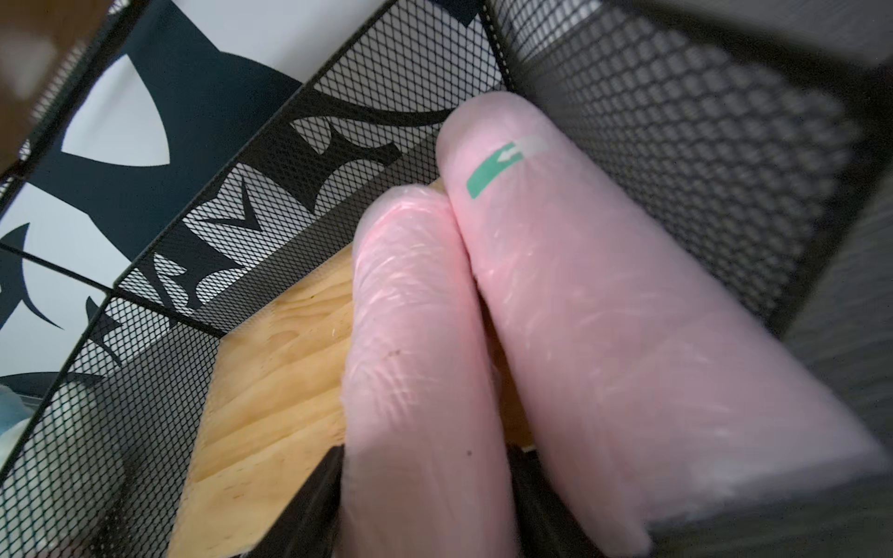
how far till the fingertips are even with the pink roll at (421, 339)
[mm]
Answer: 7mm
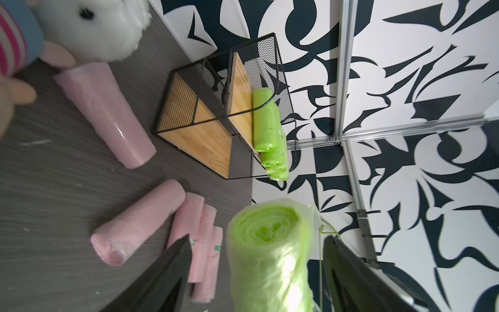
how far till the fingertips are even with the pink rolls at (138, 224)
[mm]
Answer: 114mm
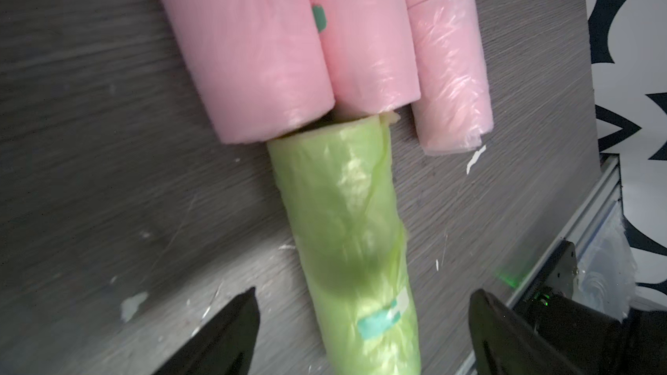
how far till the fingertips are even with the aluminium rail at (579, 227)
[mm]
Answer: 224mm
